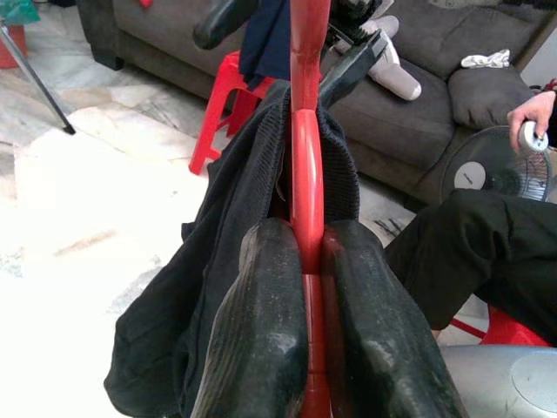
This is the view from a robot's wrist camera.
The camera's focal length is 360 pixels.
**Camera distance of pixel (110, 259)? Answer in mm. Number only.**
874

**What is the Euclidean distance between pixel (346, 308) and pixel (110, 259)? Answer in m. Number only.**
0.933

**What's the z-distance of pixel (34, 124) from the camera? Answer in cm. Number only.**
108.9

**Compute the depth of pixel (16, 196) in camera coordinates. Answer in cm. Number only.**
90.5

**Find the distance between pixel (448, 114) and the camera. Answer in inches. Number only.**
48.3

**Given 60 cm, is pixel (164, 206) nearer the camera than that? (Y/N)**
N

